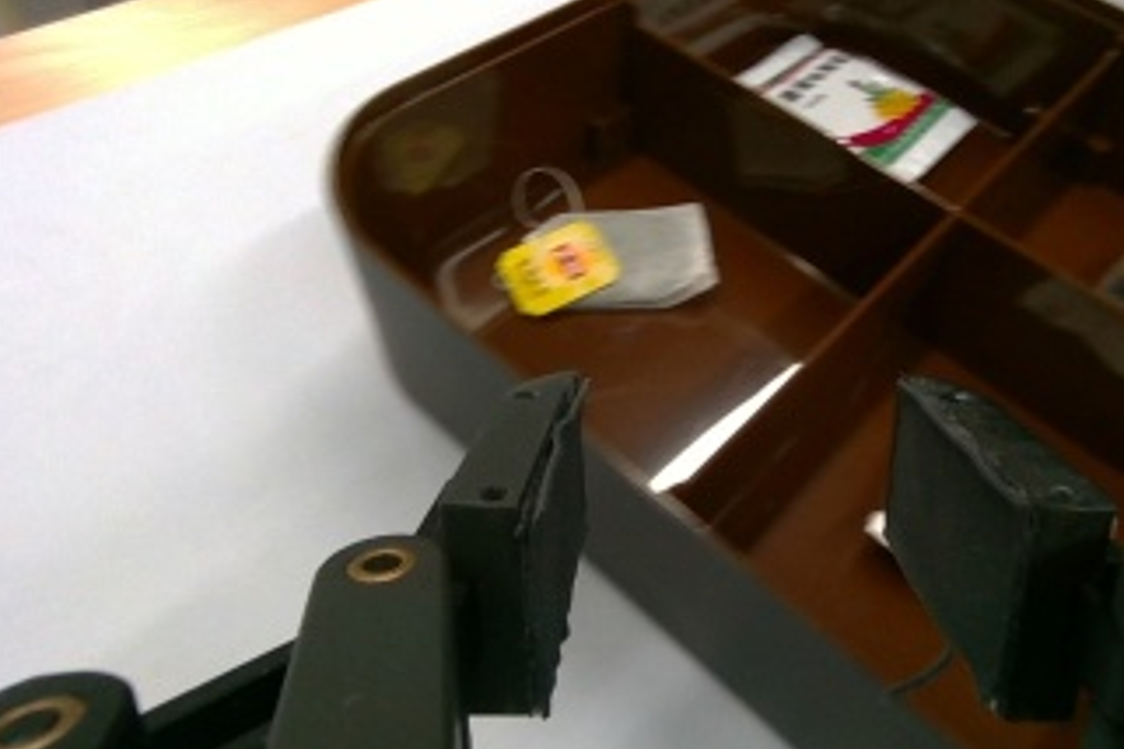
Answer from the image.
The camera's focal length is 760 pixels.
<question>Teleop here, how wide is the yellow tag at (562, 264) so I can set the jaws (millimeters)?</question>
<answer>Something like 33 mm.</answer>
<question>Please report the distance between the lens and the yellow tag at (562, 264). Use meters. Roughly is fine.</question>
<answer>Looks like 0.23 m.</answer>
